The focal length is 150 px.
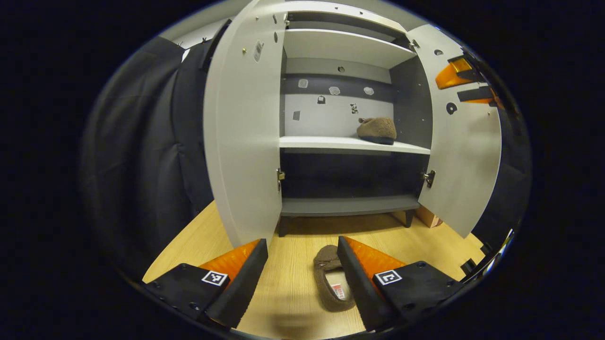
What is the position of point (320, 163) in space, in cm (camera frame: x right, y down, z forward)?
(8.0, -4.7, 64.1)

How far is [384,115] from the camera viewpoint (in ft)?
1.90

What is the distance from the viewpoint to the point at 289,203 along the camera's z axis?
451mm

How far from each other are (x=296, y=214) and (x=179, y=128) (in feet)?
2.76

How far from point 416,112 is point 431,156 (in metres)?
0.21

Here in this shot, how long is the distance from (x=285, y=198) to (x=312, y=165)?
0.742 ft

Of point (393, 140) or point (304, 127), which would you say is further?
point (304, 127)

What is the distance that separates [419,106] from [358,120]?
28.1 cm

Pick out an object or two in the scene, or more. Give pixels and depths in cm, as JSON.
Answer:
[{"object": "floor", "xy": [293, 264], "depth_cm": 34.8}]

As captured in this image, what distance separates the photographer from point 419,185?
43.1 centimetres

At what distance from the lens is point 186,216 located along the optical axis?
700 millimetres

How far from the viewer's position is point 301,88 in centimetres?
54.9

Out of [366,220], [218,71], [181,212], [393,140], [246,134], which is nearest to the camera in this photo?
[218,71]

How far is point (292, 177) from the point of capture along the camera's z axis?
660 mm

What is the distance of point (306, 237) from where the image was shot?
18.23 inches

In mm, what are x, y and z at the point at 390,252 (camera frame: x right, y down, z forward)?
(279, 285, 353)

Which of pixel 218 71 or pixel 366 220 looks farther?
pixel 366 220

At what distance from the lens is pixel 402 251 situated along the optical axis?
342 mm
